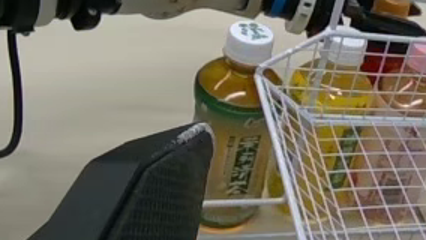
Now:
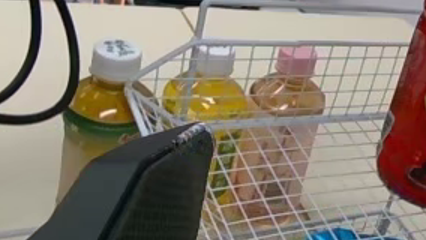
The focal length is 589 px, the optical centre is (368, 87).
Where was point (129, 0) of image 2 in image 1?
out of view
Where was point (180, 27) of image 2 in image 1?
hidden
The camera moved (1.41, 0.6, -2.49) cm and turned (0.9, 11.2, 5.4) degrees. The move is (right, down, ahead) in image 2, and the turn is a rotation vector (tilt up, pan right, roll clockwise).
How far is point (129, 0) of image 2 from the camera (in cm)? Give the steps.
Match in image 1: out of view, so can't triangulate
Depth by eye ≈ 98.4 cm
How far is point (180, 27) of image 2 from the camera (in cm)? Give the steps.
Match in image 1: hidden, so can't triangulate
Depth by eye ≈ 73.9 cm
